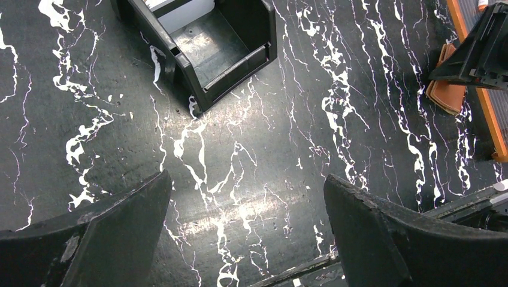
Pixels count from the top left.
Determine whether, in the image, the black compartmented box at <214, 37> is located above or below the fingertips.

above

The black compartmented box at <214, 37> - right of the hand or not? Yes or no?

no

